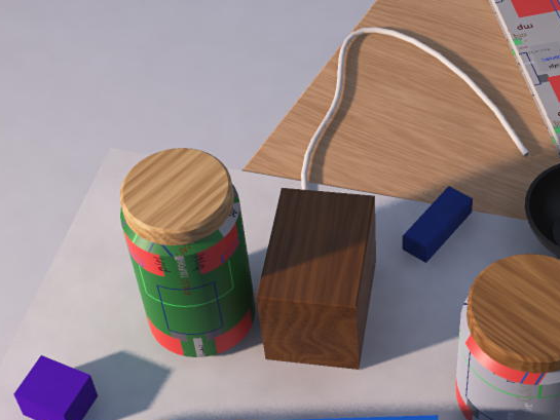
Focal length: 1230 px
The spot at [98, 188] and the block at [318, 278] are 23.0 centimetres apart.
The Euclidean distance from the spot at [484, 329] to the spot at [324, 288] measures 10.9 centimetres.
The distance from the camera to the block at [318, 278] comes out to 75.7 centimetres.
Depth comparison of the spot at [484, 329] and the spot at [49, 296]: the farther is the spot at [49, 296].
